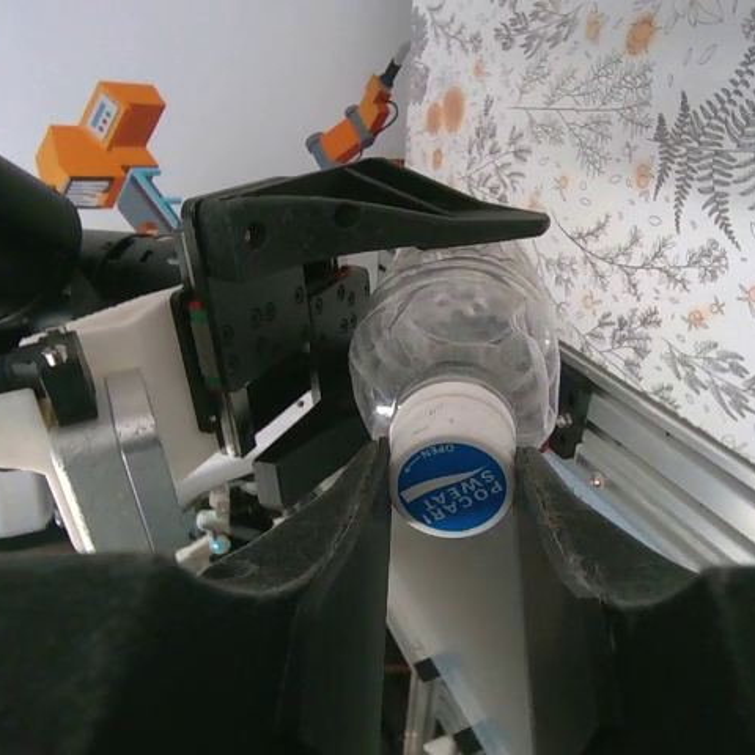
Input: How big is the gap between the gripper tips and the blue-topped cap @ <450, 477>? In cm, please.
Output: 1.4 cm
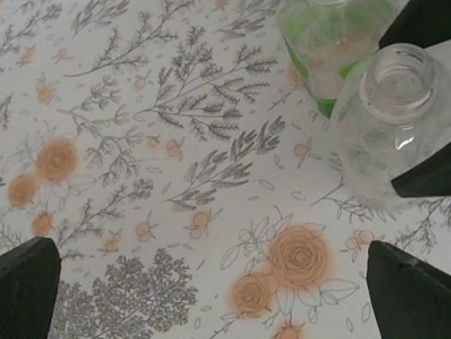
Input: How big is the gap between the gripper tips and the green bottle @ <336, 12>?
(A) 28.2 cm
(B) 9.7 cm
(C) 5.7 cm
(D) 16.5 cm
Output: D
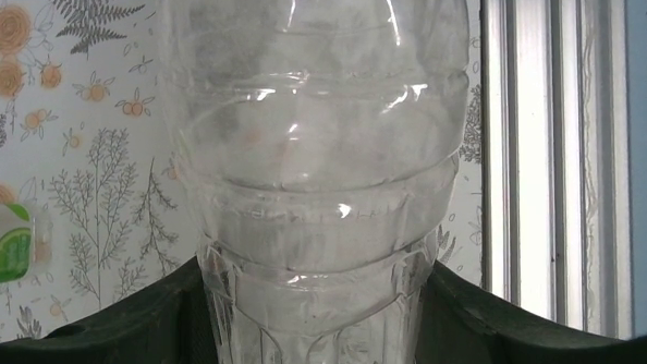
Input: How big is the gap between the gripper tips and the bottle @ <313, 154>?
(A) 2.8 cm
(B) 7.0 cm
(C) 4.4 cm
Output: B
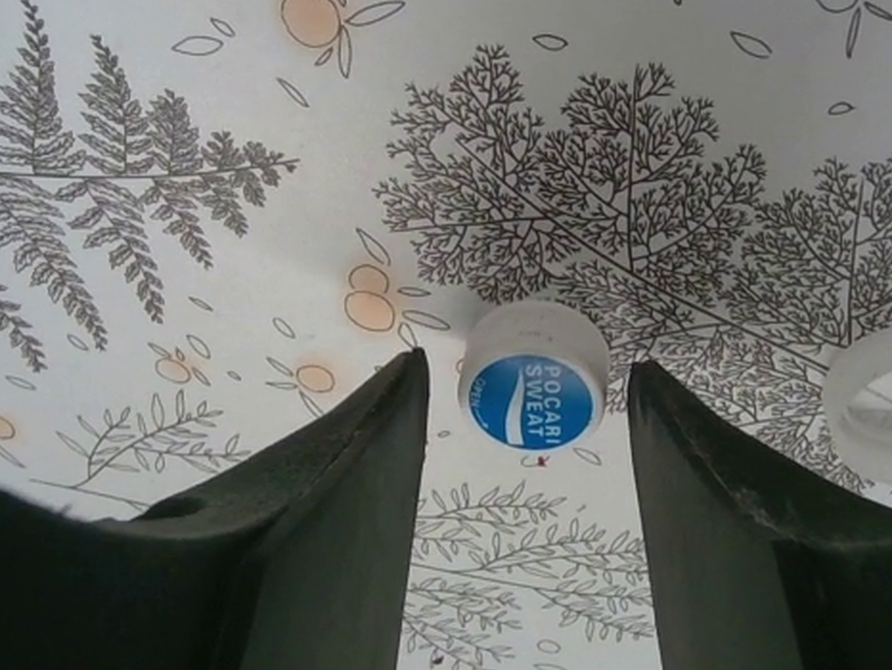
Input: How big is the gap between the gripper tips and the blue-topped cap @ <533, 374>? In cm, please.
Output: 1.4 cm
